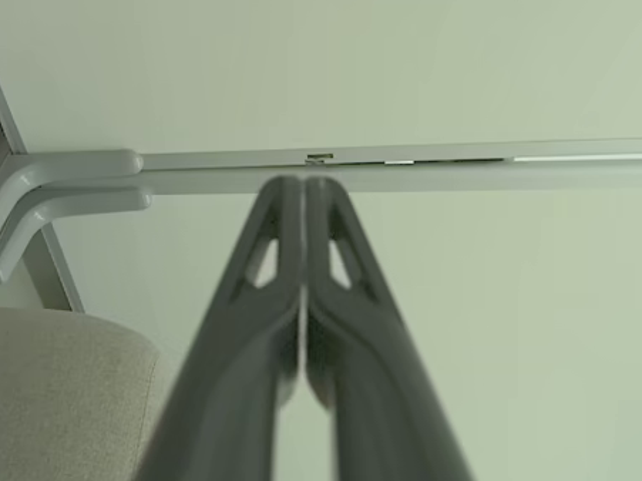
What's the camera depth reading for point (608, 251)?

105.2 centimetres.

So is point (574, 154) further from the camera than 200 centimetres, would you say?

No.

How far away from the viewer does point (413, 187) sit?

96.8 centimetres.

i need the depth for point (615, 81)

84.5 centimetres.

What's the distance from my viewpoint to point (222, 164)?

94.7 centimetres.

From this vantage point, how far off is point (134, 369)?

68.6 centimetres.

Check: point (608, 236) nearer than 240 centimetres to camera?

Yes.

